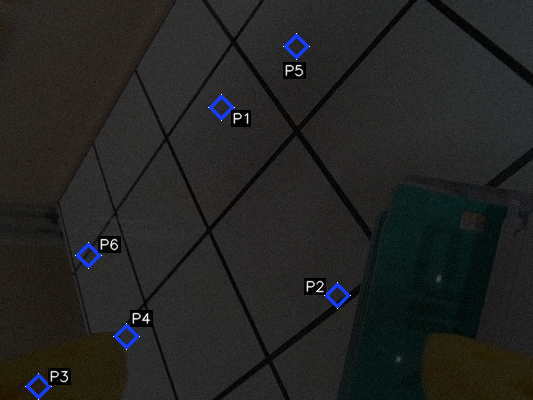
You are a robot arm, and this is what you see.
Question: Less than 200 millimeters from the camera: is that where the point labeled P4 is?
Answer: No.

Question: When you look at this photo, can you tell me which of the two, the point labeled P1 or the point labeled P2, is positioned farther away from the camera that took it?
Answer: The point labeled P1.

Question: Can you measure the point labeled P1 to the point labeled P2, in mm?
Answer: 163 millimeters.

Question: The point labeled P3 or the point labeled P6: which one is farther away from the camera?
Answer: The point labeled P6.

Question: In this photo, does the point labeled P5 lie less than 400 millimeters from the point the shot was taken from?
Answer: Yes.

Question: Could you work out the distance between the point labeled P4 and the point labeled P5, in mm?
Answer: 279 millimeters.

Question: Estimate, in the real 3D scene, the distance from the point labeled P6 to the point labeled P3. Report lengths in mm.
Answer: 386 millimeters.

